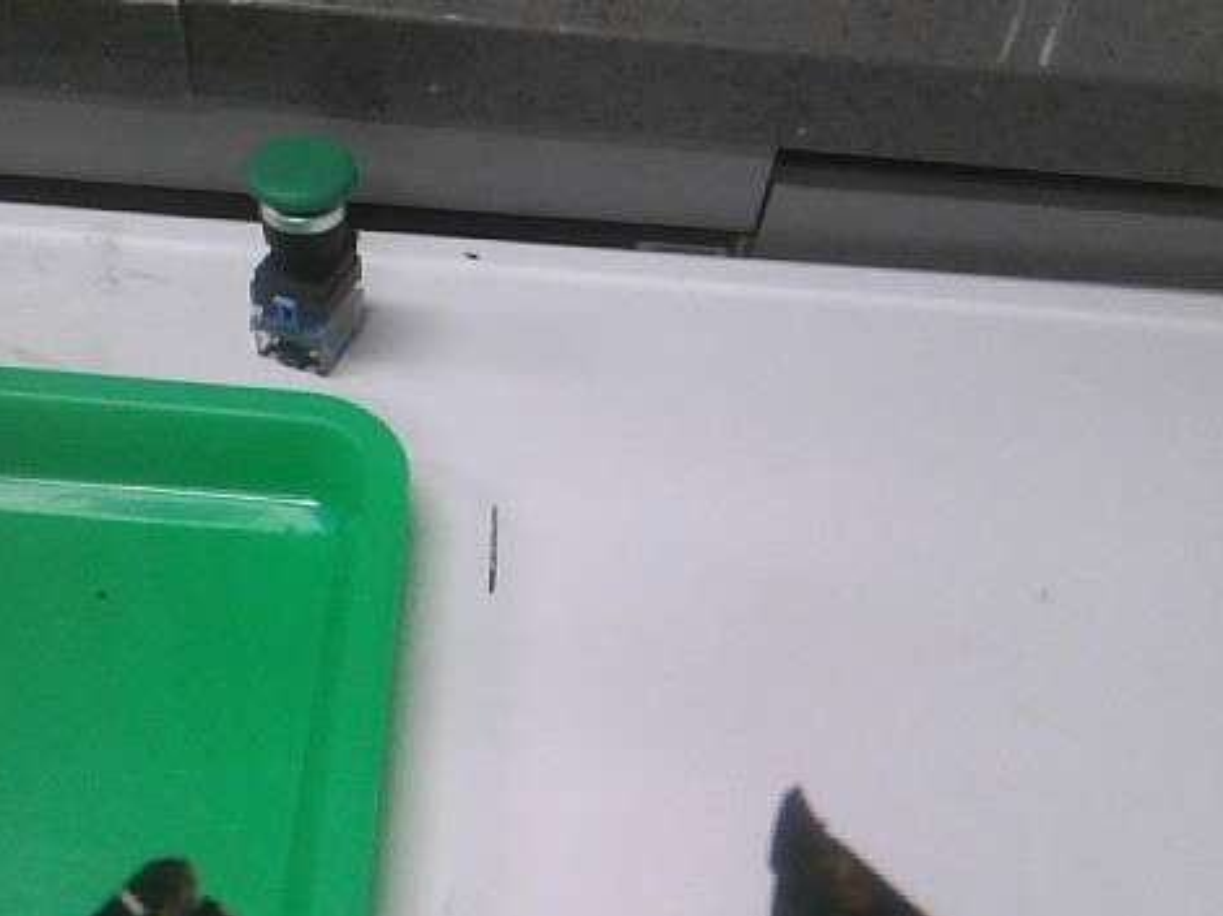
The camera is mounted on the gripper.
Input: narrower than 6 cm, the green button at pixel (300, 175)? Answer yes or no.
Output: yes
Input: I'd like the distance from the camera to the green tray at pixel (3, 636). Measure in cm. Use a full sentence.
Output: The photo places the green tray at pixel (3, 636) at a depth of 39.1 cm.
